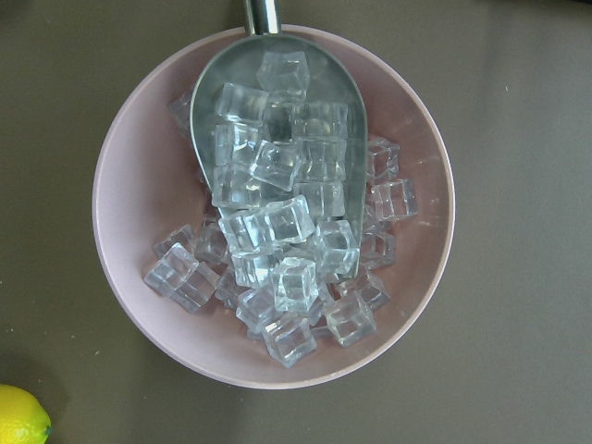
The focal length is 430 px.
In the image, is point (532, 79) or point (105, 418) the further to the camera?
point (105, 418)

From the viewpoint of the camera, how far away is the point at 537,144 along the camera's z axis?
321 millimetres

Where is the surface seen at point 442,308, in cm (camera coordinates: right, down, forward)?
(11.1, 6.7, 32.7)

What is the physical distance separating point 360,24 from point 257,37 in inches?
5.69

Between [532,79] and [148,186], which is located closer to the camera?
[148,186]

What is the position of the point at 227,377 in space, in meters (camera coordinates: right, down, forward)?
(-0.039, 0.088, 0.239)

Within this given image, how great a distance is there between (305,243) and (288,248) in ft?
0.035

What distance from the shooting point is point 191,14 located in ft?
1.105

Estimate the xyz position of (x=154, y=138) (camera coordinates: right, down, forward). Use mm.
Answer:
(-91, -52, 272)

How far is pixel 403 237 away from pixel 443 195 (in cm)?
5.5

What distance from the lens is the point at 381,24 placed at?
0.327 metres

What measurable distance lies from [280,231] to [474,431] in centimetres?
23.0

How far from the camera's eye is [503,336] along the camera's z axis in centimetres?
32.5

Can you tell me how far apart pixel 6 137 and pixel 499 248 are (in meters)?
0.401

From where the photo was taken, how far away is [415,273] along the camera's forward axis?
0.254 m

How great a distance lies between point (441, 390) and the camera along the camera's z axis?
0.328 m

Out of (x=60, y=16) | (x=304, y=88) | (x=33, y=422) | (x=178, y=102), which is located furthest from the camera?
(x=60, y=16)

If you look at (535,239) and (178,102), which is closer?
(178,102)

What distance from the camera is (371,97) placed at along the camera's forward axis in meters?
0.260

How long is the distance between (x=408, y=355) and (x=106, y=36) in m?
0.346

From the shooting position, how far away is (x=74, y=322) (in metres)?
0.345

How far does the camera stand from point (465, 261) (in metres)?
0.326

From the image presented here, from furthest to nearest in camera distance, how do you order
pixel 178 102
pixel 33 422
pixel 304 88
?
pixel 33 422, pixel 178 102, pixel 304 88
